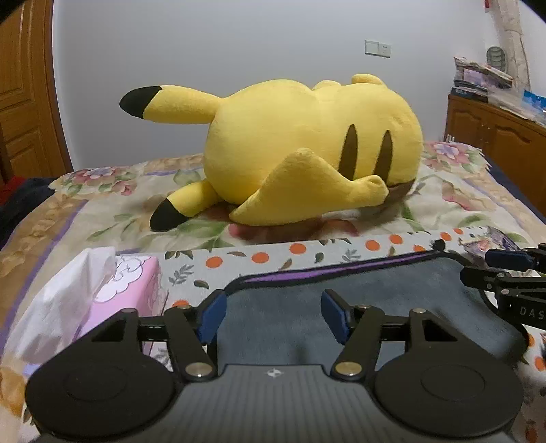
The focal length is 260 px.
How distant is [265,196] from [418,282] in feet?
0.691

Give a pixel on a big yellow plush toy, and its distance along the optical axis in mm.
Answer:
[307, 160], 274 mm

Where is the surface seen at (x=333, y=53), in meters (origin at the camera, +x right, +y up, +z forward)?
(0.322, 1.018, 1.121)

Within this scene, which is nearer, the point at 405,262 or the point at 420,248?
the point at 405,262

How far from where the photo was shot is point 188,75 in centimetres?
111.6

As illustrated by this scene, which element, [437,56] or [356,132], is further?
[437,56]

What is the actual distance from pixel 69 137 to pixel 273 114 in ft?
5.386

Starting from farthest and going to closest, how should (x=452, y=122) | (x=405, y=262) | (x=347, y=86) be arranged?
(x=452, y=122)
(x=347, y=86)
(x=405, y=262)

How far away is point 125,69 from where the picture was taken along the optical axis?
1.012m

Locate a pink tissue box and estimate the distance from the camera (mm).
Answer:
(113, 290), 183 mm

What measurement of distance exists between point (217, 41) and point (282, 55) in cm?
36.3

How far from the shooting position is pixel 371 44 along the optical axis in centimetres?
108.3

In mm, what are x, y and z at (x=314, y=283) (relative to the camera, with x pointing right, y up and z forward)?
(41, -49, 262)

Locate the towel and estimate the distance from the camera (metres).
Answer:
(392,300), 0.233 metres

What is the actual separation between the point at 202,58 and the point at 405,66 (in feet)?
3.951

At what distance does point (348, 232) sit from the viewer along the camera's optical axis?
38.7cm

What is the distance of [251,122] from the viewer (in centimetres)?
32.8

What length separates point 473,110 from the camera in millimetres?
1063

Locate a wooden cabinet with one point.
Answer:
(495, 136)

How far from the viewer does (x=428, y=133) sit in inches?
55.87

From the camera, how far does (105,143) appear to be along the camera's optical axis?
124.3 cm
